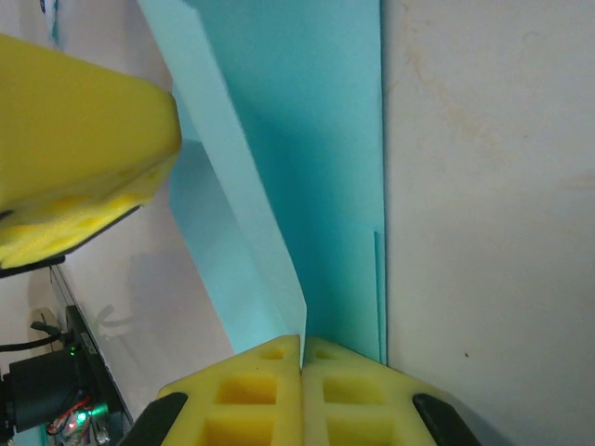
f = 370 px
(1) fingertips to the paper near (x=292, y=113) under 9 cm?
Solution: Yes
